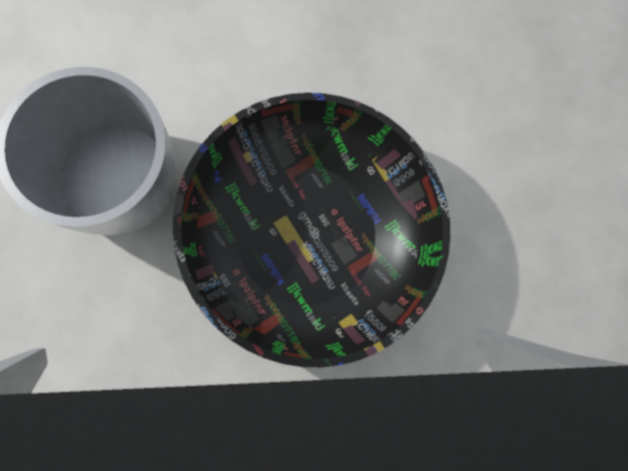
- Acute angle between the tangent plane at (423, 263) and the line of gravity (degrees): 25°
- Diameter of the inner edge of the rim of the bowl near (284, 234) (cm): 11.5cm
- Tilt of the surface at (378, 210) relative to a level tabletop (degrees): 29°
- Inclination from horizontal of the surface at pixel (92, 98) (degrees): 87°
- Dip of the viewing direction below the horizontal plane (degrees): 79°
